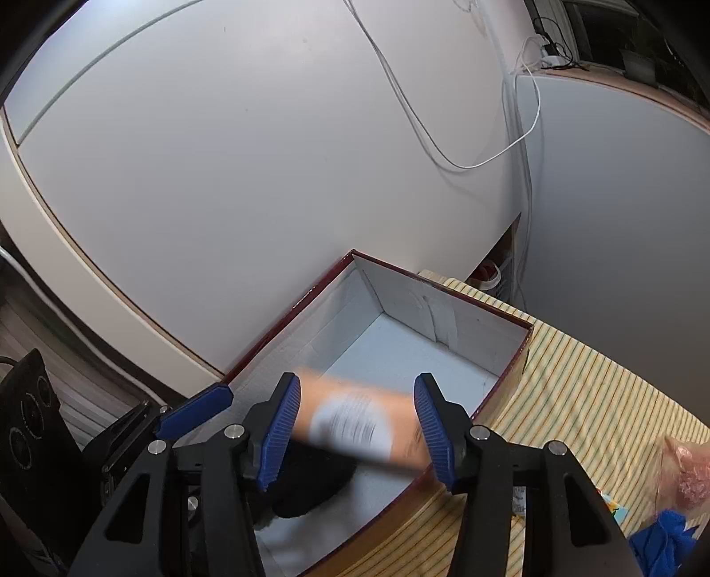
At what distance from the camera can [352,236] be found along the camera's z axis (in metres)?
0.269

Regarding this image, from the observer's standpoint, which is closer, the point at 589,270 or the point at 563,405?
the point at 563,405

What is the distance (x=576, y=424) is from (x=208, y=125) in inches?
14.76

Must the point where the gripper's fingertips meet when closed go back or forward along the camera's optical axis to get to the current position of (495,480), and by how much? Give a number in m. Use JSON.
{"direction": "back", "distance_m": 0.078}

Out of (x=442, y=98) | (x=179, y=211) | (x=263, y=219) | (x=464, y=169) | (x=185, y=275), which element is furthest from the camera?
(x=464, y=169)

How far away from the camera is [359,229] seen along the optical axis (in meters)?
0.270

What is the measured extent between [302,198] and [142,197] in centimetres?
13.3

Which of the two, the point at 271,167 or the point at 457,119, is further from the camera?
the point at 457,119

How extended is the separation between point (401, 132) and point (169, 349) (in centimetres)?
30.6

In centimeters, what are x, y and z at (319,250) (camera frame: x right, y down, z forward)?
(-3.6, -5.2, 25.4)

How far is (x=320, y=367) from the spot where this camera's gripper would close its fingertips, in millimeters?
175

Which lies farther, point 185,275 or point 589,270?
point 589,270

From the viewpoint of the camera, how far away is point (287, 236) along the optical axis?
0.744 feet

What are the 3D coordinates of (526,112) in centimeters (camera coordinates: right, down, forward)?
(30.4, -34.4, 32.8)

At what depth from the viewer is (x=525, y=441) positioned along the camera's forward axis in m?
0.178

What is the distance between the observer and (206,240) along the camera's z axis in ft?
0.603

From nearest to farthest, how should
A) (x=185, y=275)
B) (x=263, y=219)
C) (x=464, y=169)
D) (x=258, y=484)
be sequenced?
1. (x=258, y=484)
2. (x=185, y=275)
3. (x=263, y=219)
4. (x=464, y=169)

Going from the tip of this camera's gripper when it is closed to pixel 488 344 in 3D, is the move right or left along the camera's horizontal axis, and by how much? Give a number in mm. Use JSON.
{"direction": "right", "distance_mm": 100}

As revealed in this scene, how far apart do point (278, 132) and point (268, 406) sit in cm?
19.8

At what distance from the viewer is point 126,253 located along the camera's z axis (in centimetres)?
14.4

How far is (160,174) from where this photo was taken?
0.455 feet

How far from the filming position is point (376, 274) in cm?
25.9

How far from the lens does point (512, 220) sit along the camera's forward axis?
495mm

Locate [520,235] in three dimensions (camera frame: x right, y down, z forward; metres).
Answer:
(0.390, -0.167, 0.557)

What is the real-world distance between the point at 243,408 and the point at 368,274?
189 millimetres

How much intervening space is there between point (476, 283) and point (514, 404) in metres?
0.410

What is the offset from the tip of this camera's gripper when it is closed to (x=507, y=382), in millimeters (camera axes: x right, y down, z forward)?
(94, 12, 20)
